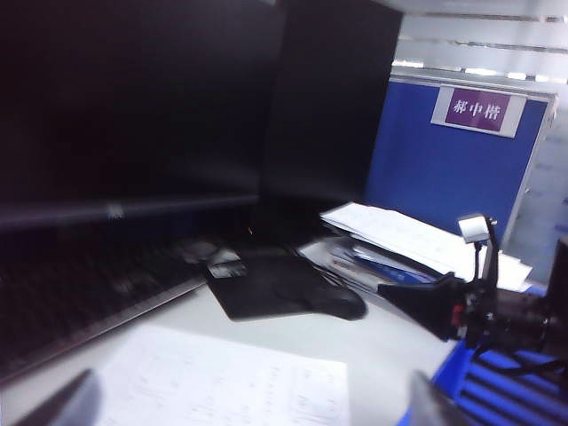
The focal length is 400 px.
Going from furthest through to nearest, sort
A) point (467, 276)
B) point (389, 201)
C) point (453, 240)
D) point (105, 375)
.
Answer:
point (389, 201)
point (453, 240)
point (467, 276)
point (105, 375)

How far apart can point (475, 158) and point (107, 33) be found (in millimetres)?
805

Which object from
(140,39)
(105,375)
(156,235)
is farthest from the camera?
(156,235)

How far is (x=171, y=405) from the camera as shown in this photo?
445 mm

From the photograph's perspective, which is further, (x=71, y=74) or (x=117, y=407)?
(x=71, y=74)

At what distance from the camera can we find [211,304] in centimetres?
66.5

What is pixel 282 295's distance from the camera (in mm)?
734

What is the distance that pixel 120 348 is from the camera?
20.50 inches

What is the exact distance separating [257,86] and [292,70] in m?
0.097

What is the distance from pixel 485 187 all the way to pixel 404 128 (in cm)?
25.3

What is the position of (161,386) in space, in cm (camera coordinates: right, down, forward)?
(-15.1, 20.0, 46.9)

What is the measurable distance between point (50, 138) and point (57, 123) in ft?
0.063

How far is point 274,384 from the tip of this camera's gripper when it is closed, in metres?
0.446

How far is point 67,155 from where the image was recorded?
1.681 ft

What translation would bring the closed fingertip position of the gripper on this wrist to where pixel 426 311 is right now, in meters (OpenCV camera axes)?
(0.149, 0.063, 0.323)

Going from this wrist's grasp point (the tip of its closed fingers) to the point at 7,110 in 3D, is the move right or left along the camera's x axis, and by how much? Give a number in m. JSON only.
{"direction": "left", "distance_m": 0.306}

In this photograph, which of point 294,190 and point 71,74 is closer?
point 71,74

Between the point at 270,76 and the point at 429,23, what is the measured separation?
0.997 metres

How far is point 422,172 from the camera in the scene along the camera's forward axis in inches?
40.88

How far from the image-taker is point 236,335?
0.595m

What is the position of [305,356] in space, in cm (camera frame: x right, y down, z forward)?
(2.0, 20.2, 57.4)

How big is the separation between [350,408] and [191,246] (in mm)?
508

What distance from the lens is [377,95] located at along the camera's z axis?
106.5 centimetres

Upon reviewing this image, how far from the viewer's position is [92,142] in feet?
1.753

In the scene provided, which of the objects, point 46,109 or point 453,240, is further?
point 453,240

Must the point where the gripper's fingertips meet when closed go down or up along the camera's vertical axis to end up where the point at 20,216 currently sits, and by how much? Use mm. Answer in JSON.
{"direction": "up", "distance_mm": 34}

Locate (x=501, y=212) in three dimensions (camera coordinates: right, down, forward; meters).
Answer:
(0.484, -0.004, 0.932)
